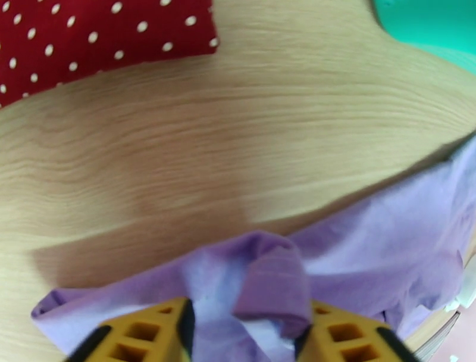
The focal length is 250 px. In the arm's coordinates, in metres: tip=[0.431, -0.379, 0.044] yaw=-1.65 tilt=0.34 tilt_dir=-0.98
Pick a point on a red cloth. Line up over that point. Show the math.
Red cloth: at (55, 41)
Spot straight below the gripper: (232, 277)
Error right in the picture ≈ -0.065 m
Error up in the picture ≈ 0.102 m
Picture right, in the arm's axes = (cos(yaw), sin(yaw)) = (cos(-1.65), sin(-1.65)) = (-0.079, -0.997)
Picture up, in the arm's axes = (-sin(yaw), cos(yaw)) = (0.997, -0.079)
Move = error right * picture right + error up * picture up = -0.065 * (-0.079, -0.997) + 0.102 * (0.997, -0.079) = (0.107, 0.057) m
Target = tip + move = (0.431, -0.379) + (0.107, 0.057) = (0.538, -0.322) m
Distance to move = sqrt(0.107^2 + 0.057^2) = 0.121 m
Lined up before the move (within 0.02 m)? 0.121 >= 0.02, so no
